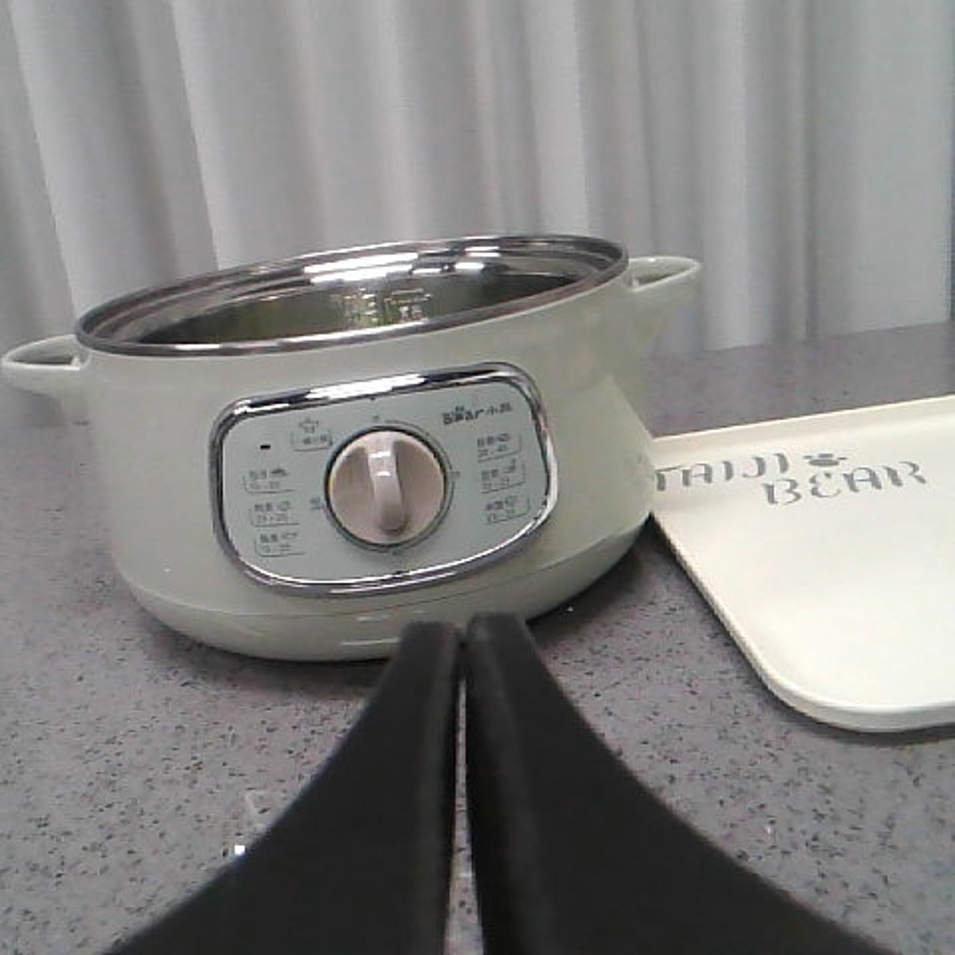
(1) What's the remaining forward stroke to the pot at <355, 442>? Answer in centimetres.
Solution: 19.7 centimetres in the pointing direction.
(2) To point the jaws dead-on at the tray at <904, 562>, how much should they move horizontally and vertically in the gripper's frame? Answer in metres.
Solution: Move the gripper 0.182 metres to the right and 0.118 metres down.
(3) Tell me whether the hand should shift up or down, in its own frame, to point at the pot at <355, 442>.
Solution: In the gripper frame, the vertical direction toward the pot at <355, 442> is down.
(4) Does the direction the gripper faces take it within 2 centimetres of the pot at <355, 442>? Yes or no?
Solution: No
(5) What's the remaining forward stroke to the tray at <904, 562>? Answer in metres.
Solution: 0.244 metres more.
